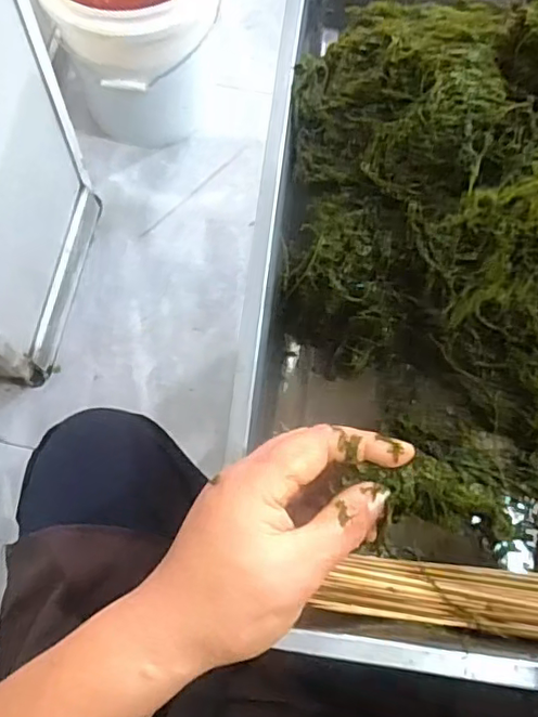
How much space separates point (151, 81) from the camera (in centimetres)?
104.8

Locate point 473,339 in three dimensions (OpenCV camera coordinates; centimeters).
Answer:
(14.2, -1.2, 45.5)

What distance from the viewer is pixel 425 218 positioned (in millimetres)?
438

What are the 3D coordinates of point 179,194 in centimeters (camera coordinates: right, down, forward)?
(-17.4, -31.5, 122.6)

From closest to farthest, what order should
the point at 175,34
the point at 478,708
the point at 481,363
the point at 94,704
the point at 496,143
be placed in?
1. the point at 94,704
2. the point at 496,143
3. the point at 481,363
4. the point at 478,708
5. the point at 175,34

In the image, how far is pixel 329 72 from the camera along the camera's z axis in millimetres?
461

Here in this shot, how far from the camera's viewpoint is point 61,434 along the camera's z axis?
56.1cm

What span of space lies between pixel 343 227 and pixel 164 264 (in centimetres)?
77.6

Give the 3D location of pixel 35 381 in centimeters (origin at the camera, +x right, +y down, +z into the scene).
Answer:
(-41.0, 4.2, 108.1)

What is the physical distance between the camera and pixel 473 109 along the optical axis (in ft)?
1.38

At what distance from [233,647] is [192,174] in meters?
1.09

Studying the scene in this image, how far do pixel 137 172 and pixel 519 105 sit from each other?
950mm

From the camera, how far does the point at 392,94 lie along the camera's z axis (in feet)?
1.47

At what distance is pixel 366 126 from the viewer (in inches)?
17.47

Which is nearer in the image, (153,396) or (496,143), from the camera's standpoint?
(496,143)

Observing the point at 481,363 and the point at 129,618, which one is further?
the point at 481,363

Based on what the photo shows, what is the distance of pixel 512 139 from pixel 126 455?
0.39m

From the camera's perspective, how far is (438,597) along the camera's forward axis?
404 mm

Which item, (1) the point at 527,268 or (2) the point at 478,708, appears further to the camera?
(2) the point at 478,708

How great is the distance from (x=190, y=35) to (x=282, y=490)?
0.94 meters

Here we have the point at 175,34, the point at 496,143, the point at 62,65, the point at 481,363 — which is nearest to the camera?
the point at 496,143

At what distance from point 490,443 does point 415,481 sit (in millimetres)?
174

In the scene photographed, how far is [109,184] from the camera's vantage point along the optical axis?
1.22 metres
